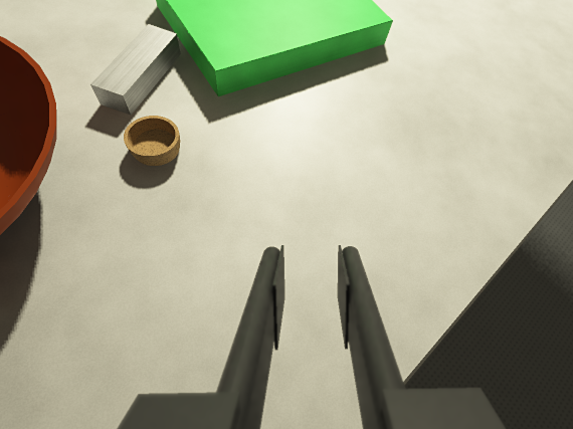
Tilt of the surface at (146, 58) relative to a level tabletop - 1 deg
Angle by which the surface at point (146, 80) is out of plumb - 0 deg
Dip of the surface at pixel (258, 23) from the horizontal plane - 0 deg
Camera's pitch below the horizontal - 62 deg
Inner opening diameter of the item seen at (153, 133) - 1 inch
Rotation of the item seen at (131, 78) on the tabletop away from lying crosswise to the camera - 71 deg
